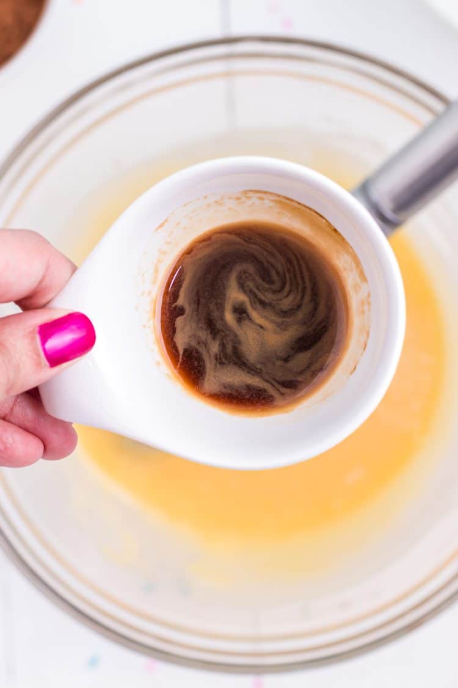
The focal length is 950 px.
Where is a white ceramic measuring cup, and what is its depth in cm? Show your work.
Position in the image: (136, 352)
Opposite edges: (39, 388), (399, 281)
Apparent span = √((399 - 39)² + (388 - 281)²) = 376 px
True span ≈ 9.3 cm
Distance from the camera = focal length × true span / apparent span = 950 × 9.3 / 376 = 23.5 cm
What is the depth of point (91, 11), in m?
0.291
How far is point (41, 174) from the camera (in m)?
0.288
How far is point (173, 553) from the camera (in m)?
0.304
